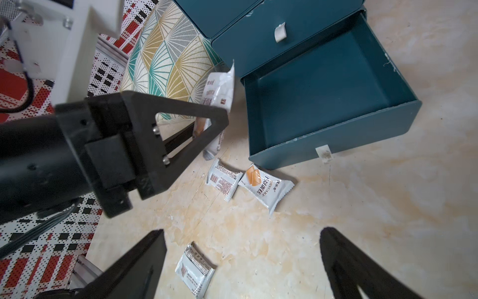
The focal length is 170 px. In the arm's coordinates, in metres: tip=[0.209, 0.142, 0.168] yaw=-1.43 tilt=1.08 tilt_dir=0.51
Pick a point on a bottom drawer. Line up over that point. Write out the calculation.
Bottom drawer: pixel (332, 95)
Going straight down, the gripper lands at: (312, 245)
Error right in the image ≈ 0.070 m
Error up in the image ≈ 0.195 m
Image right, in the arm's axes = (cos(yaw), sin(yaw)) = (cos(-1.43), sin(-1.43)) = (0.140, -0.990)
Image up, in the arm's axes = (-sin(yaw), cos(yaw)) = (0.990, 0.140)
Move = error right × image right + error up × image up = 0.070 × (0.140, -0.990) + 0.195 × (0.990, 0.140) = (0.203, -0.042) m
Goal = tip + move = (0.209, 0.142) + (0.203, -0.042) = (0.412, 0.100) m
Length of the move = √(0.203² + (-0.042)²) = 0.207 m
Lined up already (within 0.02 m)? 0.207 ≥ 0.02, so no
